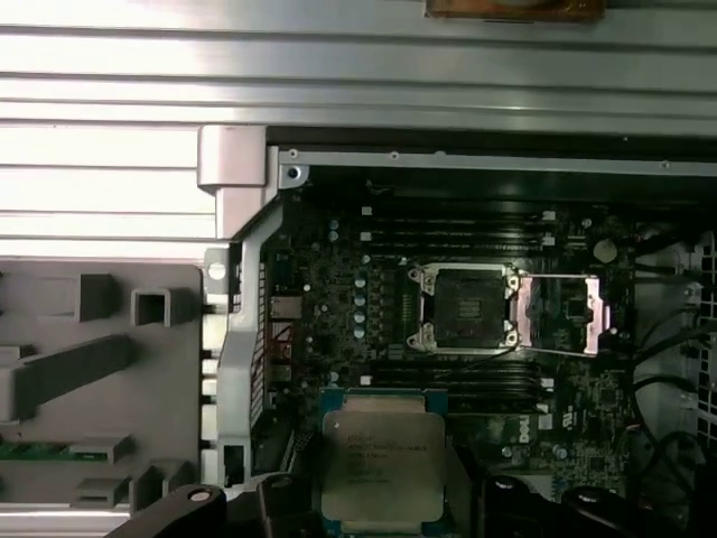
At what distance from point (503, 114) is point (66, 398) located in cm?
45.2

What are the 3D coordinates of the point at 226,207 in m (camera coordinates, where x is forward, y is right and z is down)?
(0.219, -0.064, -0.033)

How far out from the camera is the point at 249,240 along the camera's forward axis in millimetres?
232

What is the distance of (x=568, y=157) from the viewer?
8.63 inches

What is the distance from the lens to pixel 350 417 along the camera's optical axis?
15.3cm

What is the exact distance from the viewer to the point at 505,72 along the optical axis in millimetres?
391

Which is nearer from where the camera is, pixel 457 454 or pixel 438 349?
pixel 457 454

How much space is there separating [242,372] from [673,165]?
0.782 ft

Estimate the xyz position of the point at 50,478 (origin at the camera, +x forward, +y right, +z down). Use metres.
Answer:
(0.375, -0.262, 0.174)

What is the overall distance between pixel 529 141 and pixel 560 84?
8.80 inches

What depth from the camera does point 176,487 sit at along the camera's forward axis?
0.355 meters

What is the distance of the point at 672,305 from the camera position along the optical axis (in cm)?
38.7

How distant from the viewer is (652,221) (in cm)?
38.8

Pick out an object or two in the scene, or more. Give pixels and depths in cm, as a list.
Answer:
- cpu (382, 465): 15.3 cm
- load plate (557, 313): 37.1 cm
- socket (463, 305): 36.7 cm
- board (335, 291): 36.6 cm

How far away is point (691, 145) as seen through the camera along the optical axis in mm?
220

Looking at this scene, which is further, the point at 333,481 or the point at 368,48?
the point at 368,48

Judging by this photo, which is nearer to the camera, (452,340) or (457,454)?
(457,454)

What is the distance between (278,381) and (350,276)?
0.334 ft
